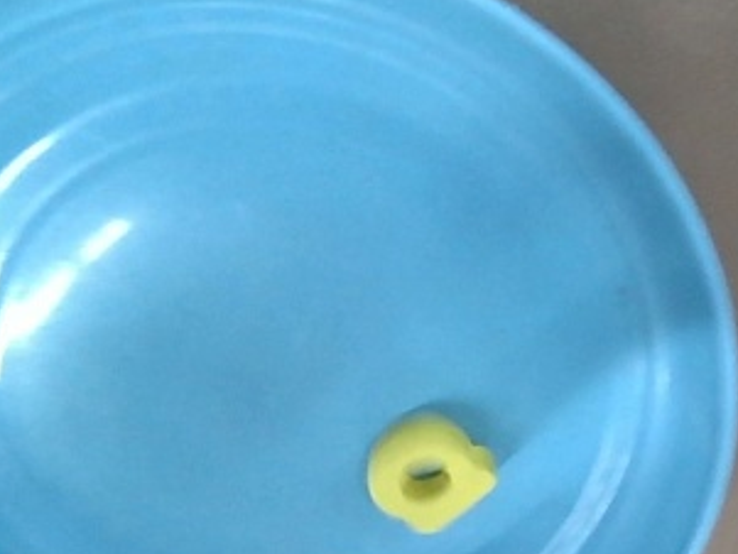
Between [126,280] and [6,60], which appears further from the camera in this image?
[126,280]

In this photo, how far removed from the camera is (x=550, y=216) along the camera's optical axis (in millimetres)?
187

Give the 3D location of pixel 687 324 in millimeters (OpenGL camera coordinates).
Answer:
(63, -9, -182)

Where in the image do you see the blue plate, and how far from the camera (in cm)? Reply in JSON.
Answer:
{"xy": [104, 273], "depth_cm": 20.0}

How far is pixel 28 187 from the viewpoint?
194 mm

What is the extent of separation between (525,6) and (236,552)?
0.448ft

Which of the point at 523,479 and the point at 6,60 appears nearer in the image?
the point at 6,60

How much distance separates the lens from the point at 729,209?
0.635ft

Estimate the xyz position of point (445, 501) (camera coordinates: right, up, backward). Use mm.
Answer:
(17, -50, -209)

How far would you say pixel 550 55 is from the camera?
16.4 cm

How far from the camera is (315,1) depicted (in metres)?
0.171

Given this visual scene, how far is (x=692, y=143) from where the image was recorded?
7.45 inches

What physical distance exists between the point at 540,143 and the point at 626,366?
0.052m

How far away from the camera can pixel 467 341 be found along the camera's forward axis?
200mm

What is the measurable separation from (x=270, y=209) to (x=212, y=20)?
0.037 m

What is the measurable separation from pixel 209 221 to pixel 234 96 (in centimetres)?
2.6

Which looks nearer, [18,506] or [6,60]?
[6,60]

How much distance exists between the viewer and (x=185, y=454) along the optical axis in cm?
21.4
